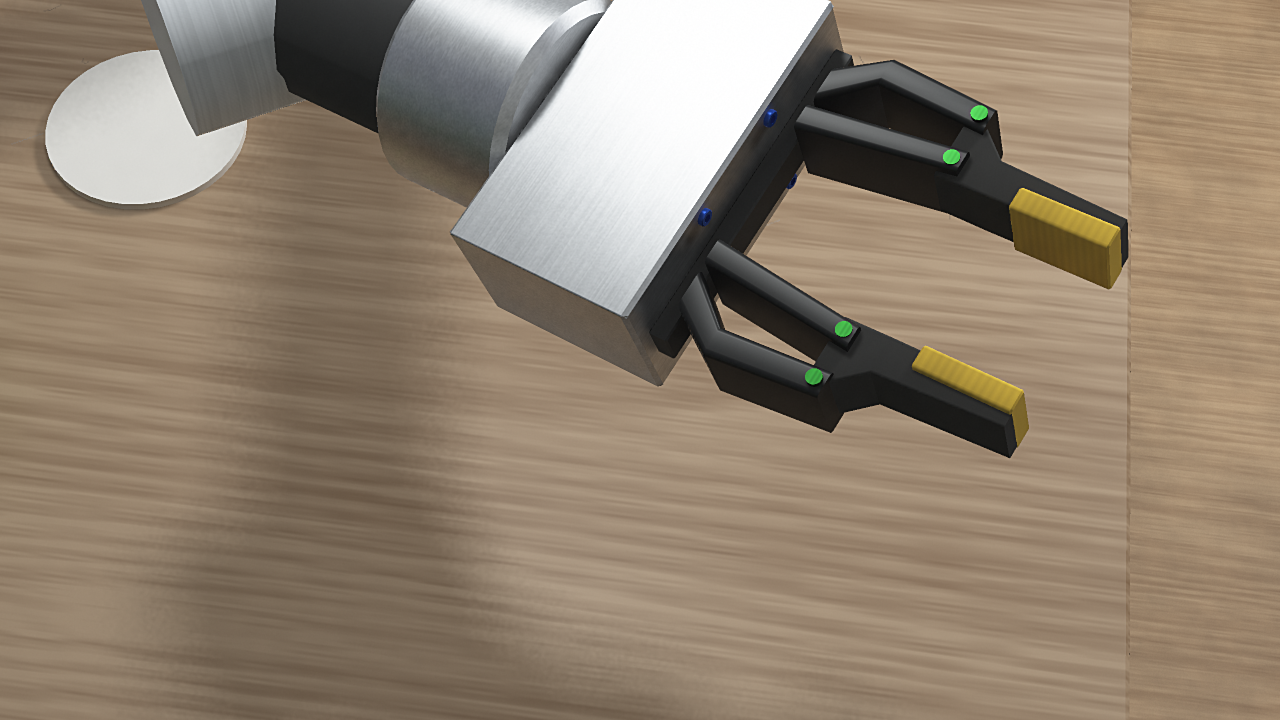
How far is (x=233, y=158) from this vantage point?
882 millimetres

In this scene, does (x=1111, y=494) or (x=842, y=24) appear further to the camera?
(x=842, y=24)

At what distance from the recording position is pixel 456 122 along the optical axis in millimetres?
542

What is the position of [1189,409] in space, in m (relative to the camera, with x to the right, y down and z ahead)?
(0.474, 0.043, 1.686)

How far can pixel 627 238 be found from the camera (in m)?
0.517

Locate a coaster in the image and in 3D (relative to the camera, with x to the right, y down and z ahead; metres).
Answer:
(134, 137), at (-0.229, -0.101, 0.886)

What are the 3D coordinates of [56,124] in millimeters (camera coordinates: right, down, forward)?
(-266, -107, 889)

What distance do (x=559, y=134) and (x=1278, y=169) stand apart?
56.59 inches

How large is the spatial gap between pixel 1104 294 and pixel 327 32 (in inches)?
16.15

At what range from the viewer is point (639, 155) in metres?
0.528

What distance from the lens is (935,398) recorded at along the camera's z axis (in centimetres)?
49.0

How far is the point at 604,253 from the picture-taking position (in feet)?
1.695

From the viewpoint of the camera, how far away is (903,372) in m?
0.495

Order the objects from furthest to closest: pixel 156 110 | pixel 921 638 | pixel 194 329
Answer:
pixel 156 110
pixel 194 329
pixel 921 638

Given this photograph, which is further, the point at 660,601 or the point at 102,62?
the point at 102,62

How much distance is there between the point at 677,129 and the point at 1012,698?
1.052 ft

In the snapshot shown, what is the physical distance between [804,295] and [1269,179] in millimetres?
1431

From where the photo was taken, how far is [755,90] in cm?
52.8
